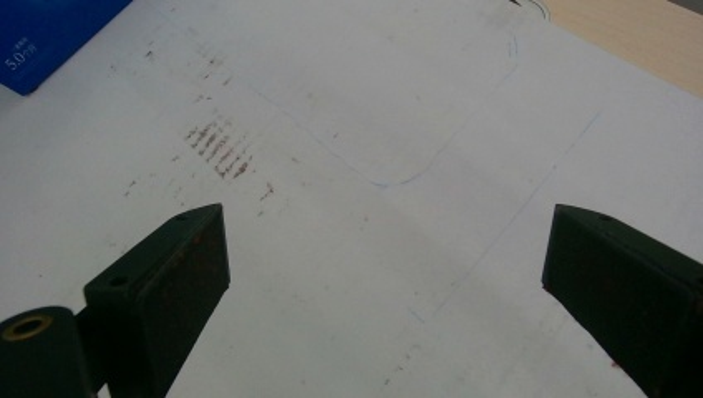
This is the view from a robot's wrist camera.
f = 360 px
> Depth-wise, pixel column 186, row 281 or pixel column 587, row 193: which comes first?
pixel column 186, row 281
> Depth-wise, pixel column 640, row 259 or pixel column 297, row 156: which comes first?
pixel column 640, row 259
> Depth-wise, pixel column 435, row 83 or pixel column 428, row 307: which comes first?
pixel column 428, row 307
